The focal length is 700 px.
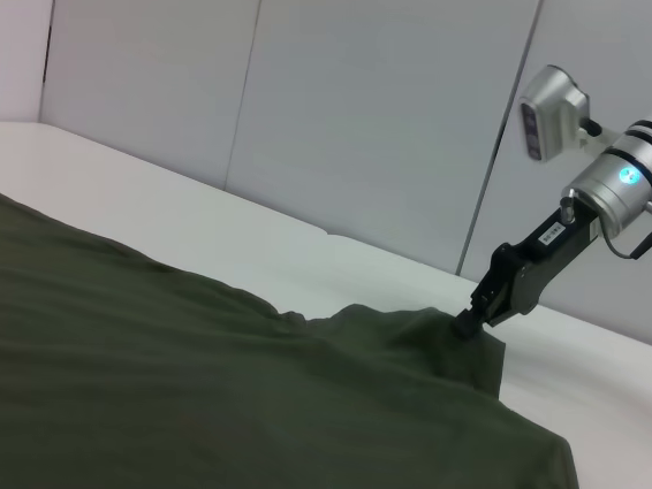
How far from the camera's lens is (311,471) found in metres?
0.40

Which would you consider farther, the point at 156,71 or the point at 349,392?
the point at 156,71

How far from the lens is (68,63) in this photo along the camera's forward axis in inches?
44.53

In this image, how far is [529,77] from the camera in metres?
0.83

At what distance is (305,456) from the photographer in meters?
0.42

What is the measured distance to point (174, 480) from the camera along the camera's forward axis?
367 millimetres

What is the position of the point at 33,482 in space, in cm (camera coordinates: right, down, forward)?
(-14.1, 11.5, 34.0)

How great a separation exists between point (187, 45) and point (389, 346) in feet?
2.08

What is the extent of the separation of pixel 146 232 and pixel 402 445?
42.1 centimetres

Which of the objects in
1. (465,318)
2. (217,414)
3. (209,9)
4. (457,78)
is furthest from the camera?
(209,9)

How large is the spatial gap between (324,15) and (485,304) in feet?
1.67

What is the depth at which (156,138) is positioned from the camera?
3.579ft

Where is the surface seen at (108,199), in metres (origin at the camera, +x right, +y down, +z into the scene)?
(-0.262, -0.054, 0.849)

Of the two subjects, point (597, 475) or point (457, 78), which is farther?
point (457, 78)

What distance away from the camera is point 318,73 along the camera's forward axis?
952mm

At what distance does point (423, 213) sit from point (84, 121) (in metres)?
0.59

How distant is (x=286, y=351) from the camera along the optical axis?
0.55 m

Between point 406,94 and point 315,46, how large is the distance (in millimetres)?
146

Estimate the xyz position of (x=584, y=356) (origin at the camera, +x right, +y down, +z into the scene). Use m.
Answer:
(0.263, 0.114, 0.721)

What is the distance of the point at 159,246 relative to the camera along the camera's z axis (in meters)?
0.73

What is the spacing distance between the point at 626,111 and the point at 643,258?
16.7cm

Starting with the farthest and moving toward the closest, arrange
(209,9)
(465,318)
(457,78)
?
(209,9) → (457,78) → (465,318)

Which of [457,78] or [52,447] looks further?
[457,78]
